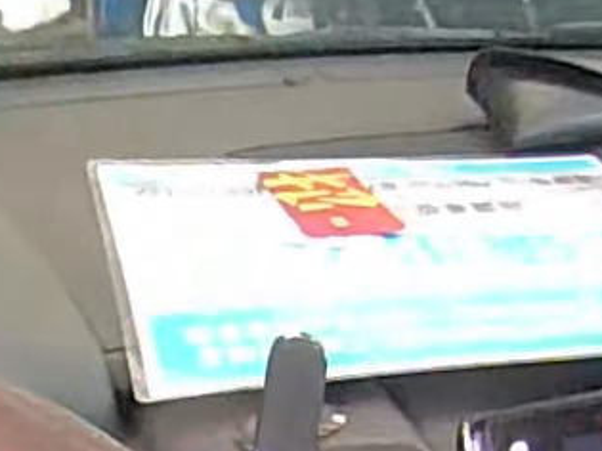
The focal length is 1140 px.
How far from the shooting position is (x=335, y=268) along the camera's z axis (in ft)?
1.771

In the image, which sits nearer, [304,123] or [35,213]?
[35,213]

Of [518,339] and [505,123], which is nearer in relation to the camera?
[518,339]

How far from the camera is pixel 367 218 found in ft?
1.898

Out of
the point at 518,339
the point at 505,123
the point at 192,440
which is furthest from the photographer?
the point at 505,123

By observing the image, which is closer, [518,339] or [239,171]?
[518,339]

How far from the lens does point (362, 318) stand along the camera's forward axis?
1.680 feet

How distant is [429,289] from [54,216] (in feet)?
0.583

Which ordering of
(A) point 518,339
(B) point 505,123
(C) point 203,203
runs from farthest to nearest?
(B) point 505,123 → (C) point 203,203 → (A) point 518,339

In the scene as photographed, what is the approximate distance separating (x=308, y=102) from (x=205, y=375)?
32.3cm

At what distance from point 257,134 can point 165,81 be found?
0.332 feet

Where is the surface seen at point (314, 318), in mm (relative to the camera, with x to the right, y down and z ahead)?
(6, 41, 508)

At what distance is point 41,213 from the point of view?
53.0 cm

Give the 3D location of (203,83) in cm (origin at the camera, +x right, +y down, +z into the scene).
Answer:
(-6.5, -9.5, 77.0)

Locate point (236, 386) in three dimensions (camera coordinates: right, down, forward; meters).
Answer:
(-0.026, 0.064, 0.453)

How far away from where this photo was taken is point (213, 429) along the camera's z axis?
45.0 cm

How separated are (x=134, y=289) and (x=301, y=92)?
291mm

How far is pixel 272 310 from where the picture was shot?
51.0 centimetres

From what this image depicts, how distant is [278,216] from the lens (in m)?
0.579

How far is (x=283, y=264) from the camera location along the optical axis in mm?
539

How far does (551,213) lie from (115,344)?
25.7 cm

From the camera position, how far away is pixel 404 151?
2.262 feet

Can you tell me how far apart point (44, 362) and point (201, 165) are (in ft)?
0.763
